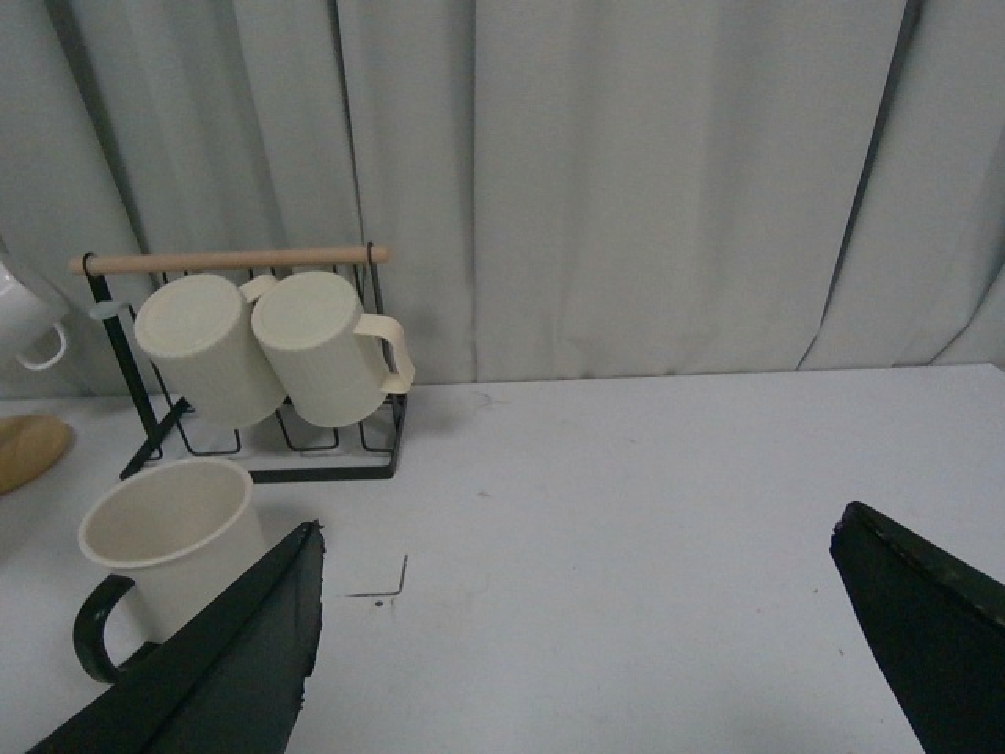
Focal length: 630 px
Before the grasp: does the cup @ (x=319, y=338) fit within a 0.044 m grip aperture?

nope

What is the Euclidean distance between the small white mug @ (x=193, y=325) and the cup @ (x=319, y=338)? Reply in plain English.

Around 0.088 m, point to point.

